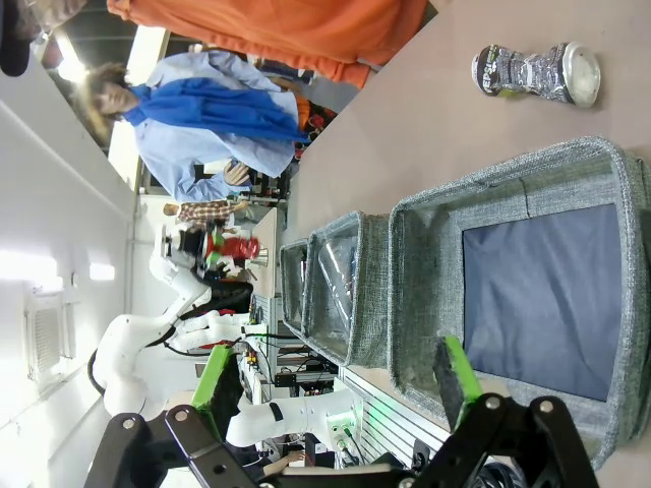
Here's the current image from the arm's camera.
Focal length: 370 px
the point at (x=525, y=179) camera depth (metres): 0.29
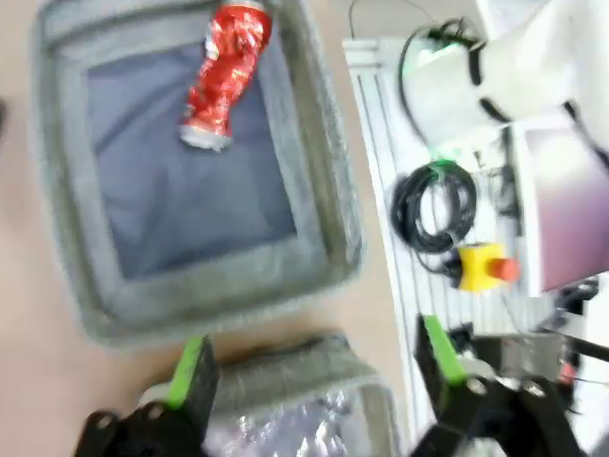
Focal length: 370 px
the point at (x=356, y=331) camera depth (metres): 0.38
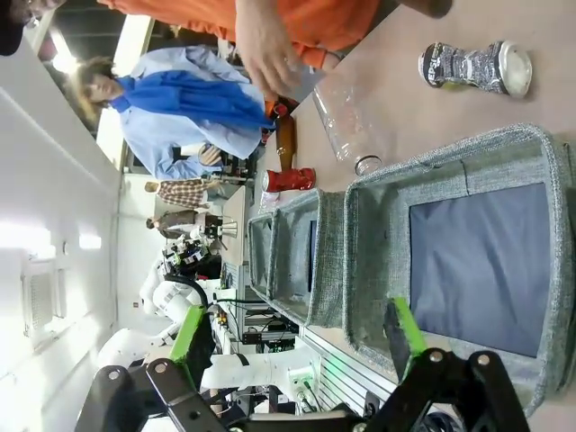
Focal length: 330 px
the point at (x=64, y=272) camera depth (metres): 2.92
